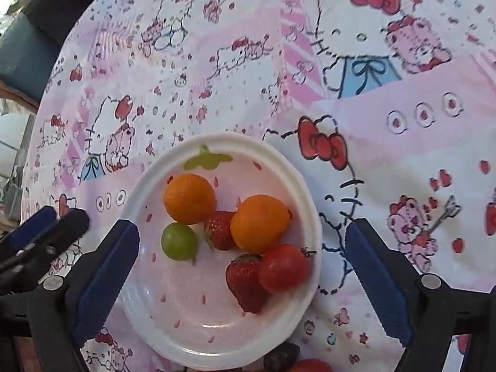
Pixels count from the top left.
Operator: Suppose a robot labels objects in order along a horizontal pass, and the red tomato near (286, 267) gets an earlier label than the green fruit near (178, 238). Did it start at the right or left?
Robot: right
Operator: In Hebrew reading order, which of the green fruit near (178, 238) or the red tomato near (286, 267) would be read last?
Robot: the green fruit
